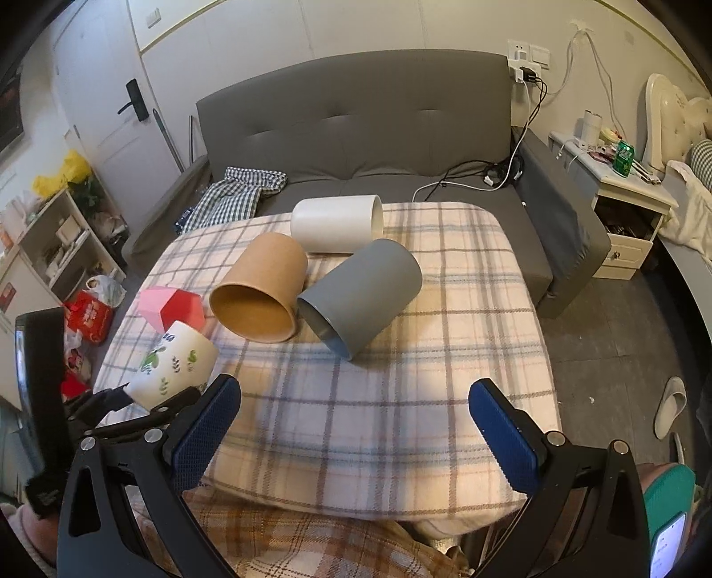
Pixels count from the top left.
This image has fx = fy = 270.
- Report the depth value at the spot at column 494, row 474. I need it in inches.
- 6.3 in.
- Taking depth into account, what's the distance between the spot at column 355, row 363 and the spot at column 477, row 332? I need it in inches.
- 4.7 in.
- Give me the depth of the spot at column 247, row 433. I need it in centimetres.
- 21.2 cm.
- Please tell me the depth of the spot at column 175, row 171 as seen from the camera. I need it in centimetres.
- 109.5 cm.
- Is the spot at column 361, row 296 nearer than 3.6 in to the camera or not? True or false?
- False.
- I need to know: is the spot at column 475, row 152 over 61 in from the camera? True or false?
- False.
